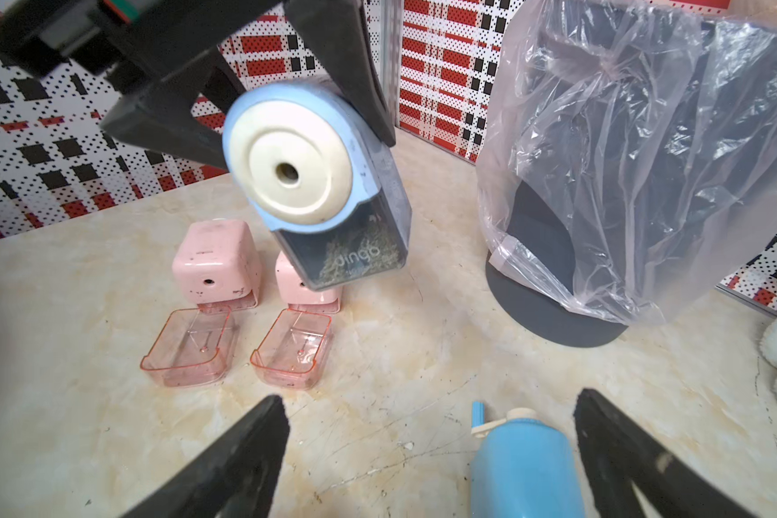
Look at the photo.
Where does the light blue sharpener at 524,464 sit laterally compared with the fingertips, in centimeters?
5.8 to the right

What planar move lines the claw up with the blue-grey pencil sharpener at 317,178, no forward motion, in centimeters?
4.4 to the left, then 5.8 up

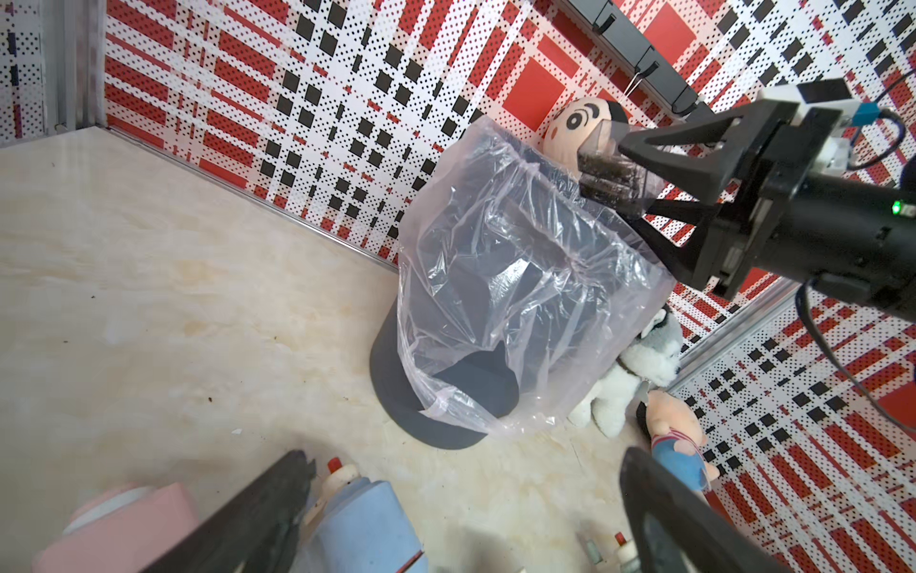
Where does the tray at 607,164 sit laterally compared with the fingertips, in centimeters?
11.2 to the right

